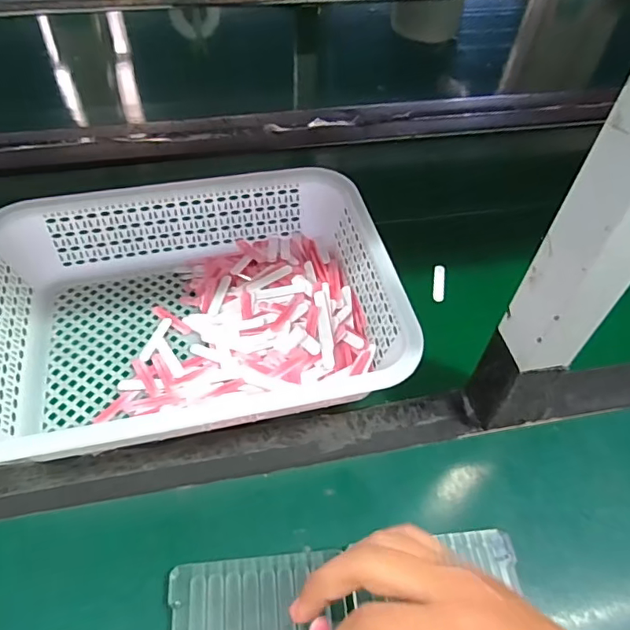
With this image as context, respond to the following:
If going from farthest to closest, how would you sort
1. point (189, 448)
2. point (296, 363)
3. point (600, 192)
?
1. point (296, 363)
2. point (189, 448)
3. point (600, 192)

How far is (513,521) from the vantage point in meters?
0.404

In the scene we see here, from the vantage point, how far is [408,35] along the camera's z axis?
4.099 ft

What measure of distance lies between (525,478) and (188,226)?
1.308 feet

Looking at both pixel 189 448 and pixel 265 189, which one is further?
pixel 265 189

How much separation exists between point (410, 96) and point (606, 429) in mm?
1076

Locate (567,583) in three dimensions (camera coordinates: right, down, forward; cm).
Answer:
(18.3, 19.6, 37.6)

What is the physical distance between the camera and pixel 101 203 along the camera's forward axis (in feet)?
1.695

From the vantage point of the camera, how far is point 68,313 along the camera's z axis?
511 mm

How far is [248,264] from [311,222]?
8.5cm

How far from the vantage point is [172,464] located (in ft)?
1.368

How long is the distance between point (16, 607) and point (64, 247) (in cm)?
32.3

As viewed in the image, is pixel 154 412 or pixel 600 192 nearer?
pixel 600 192

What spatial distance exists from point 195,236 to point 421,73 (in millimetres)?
970

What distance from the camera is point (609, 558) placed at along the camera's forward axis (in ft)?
1.260

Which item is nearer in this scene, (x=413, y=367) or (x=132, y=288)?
(x=413, y=367)

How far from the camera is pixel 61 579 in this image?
0.365 m

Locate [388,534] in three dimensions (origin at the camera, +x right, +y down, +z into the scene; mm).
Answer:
(41, 123, 290)

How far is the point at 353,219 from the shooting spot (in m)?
0.508

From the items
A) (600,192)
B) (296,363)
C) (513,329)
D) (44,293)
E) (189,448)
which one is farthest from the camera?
(44,293)

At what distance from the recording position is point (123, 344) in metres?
0.492

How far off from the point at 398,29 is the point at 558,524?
3.953 feet

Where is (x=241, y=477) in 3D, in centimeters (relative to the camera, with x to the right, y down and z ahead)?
(-5.9, 13.0, 41.4)
